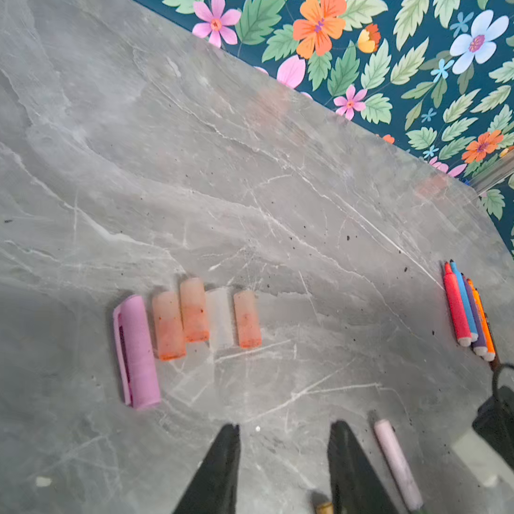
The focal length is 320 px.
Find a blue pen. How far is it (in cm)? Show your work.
Pixel: (463, 293)
Edges: (456, 267), (476, 340)
Span in the image = √((476 − 456)² + (340 − 267)²) = 76 px
Actual span ≈ 10.3 cm
Distance from the camera = focal length × actual span / span in the image = 320 × 10.3 / 76 = 43.4 cm
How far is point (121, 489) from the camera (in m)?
0.15
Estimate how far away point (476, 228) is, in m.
0.65
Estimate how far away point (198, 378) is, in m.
0.19
